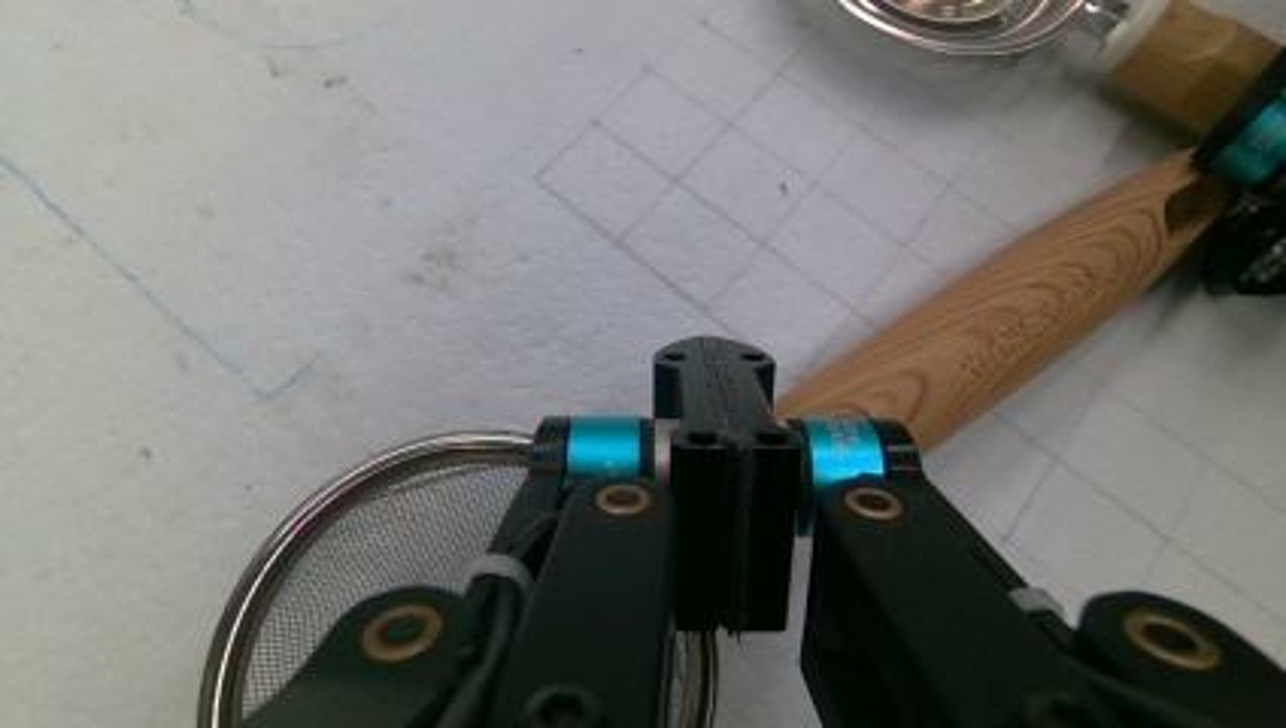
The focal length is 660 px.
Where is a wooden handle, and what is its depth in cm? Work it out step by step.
Position in the image: (938, 365)
Opposite edges: (980, 267), (1045, 366)
Size in pixels = sqrt((1045 - 980)^2 + (366 - 267)^2) = 118 px
Physical size: about 2.1 cm
Distance from the camera = focal length * physical size / size in pixels = 660 * 2.1 / 118 = 11.7 cm
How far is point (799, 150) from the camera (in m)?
0.15
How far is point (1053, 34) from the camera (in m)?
0.15
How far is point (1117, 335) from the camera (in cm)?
13.6
